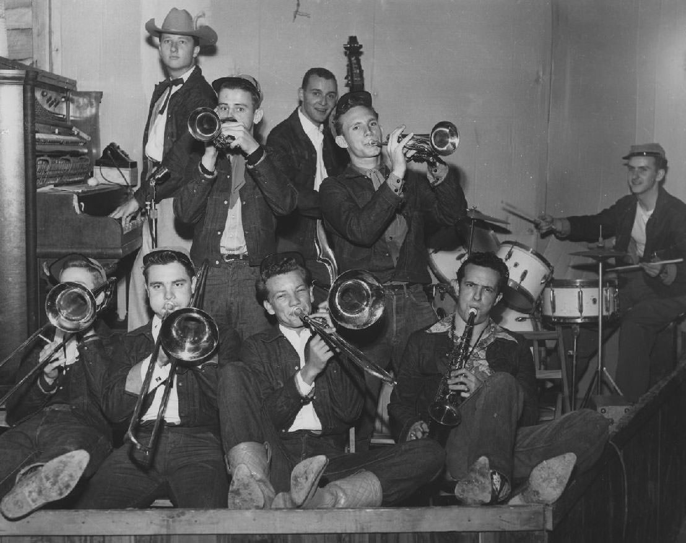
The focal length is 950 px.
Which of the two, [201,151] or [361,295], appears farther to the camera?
[201,151]

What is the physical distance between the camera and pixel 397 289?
4.16 metres

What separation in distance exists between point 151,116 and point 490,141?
256cm

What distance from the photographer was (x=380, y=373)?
3355 mm

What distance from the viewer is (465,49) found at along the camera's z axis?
6414 mm

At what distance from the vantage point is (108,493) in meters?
3.31

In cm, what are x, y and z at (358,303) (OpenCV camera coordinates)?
(6, 12, 362)

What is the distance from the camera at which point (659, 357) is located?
245 inches

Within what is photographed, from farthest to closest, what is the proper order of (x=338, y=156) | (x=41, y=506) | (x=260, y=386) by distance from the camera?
1. (x=338, y=156)
2. (x=260, y=386)
3. (x=41, y=506)

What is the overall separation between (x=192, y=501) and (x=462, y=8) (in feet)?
14.0

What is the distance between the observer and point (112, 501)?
3.28m

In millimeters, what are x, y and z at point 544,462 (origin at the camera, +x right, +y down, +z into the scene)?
(662, 627, 3117)

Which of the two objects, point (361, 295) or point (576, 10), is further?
point (576, 10)

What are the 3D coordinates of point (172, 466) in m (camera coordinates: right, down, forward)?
(-0.61, 0.70, 3.40)

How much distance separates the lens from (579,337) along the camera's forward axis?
608 cm

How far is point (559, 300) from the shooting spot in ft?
18.8

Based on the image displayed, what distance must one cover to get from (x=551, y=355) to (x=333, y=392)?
3.14 m

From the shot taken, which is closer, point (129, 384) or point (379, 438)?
point (129, 384)

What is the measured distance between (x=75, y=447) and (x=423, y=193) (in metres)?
1.88

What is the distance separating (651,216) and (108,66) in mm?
3679

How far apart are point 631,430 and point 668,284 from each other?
2.54 meters

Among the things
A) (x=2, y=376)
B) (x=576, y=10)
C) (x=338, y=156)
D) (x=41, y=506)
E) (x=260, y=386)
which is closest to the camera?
(x=41, y=506)

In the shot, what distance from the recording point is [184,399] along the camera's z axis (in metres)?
3.52
